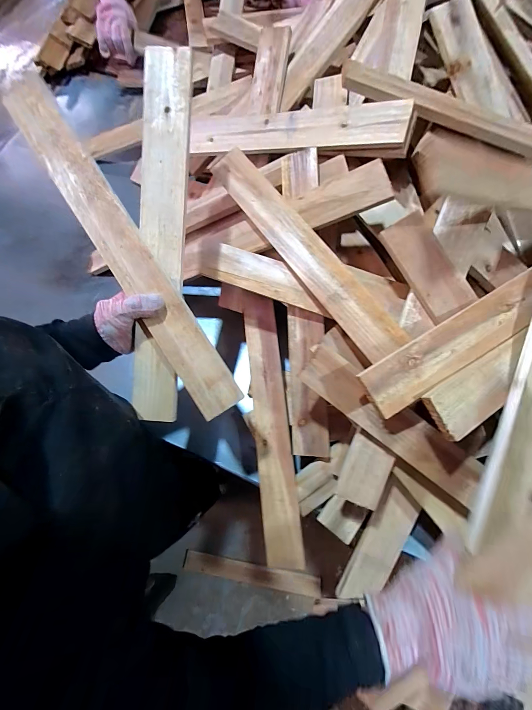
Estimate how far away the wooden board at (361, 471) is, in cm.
43.2
